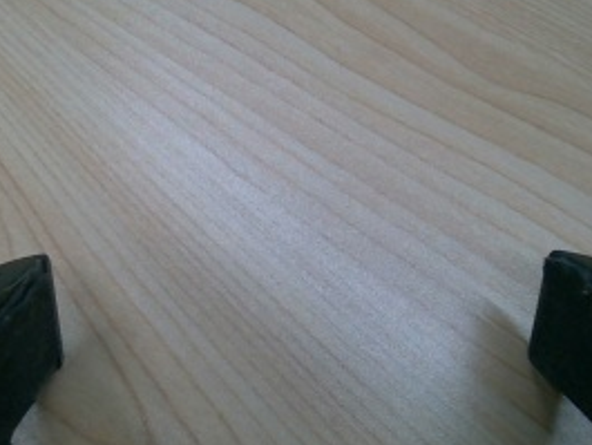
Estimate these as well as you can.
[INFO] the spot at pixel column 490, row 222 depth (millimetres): 114
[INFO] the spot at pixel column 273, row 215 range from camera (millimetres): 110
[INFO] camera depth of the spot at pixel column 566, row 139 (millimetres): 127
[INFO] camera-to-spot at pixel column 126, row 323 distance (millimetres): 95
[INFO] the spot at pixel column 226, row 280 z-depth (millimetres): 101
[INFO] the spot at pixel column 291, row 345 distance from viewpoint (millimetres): 96
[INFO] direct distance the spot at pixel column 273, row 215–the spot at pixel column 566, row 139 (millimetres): 76
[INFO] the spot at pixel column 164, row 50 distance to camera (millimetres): 131
